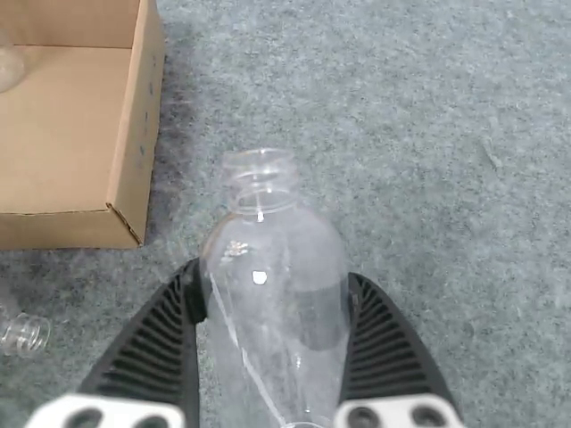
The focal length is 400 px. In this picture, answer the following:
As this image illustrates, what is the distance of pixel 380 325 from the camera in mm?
107

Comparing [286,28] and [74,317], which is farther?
[286,28]

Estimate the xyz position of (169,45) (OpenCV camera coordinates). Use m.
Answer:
(-0.094, -0.129, 0.307)

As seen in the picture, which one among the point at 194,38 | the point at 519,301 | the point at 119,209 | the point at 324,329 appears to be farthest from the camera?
the point at 194,38

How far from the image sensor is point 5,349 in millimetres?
208

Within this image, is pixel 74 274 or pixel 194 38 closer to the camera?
pixel 74 274

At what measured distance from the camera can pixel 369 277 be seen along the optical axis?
24.3 cm

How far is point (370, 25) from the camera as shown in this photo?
0.335 metres

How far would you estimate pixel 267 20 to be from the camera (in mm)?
327

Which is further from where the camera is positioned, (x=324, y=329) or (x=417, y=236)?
(x=417, y=236)

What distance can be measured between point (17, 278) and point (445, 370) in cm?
24.3

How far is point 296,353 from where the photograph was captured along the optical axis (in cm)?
13.6

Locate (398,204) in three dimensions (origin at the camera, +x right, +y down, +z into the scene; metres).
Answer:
(0.069, -0.007, 0.265)

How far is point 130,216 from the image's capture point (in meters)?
0.211

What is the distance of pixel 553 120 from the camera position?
306 millimetres

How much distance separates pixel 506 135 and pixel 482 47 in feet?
0.291

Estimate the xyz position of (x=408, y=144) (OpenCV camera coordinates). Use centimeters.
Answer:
(8.1, -5.1, 28.6)

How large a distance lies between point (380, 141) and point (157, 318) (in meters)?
0.218

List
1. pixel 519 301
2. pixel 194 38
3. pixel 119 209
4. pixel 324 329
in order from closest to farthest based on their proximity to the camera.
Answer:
1. pixel 324 329
2. pixel 119 209
3. pixel 519 301
4. pixel 194 38

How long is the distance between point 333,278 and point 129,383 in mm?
69

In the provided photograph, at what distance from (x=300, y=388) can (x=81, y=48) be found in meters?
0.290

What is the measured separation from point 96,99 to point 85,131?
1.08 inches

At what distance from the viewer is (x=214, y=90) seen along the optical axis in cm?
29.2
